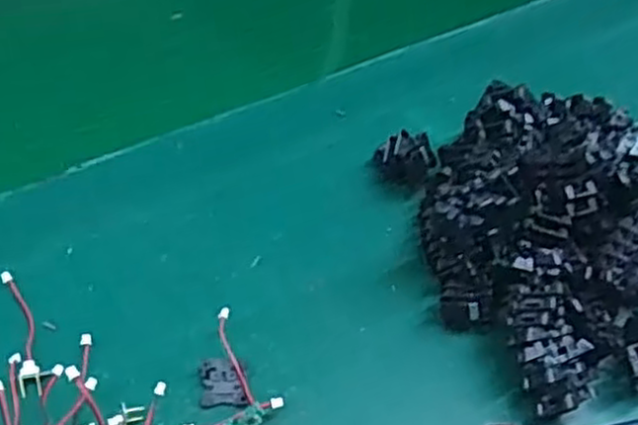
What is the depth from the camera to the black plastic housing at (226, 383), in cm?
33.1
